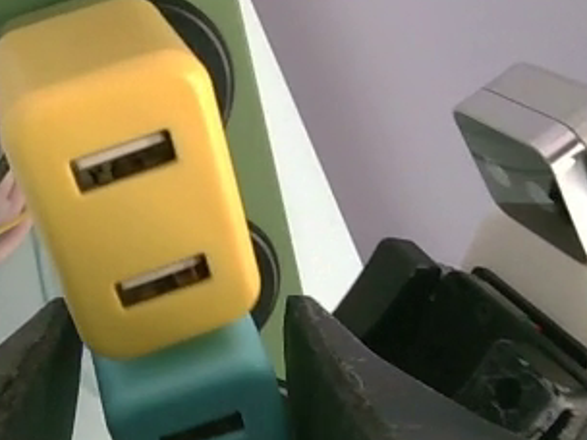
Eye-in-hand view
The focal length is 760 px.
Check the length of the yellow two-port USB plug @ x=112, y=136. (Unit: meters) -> 0.05m.
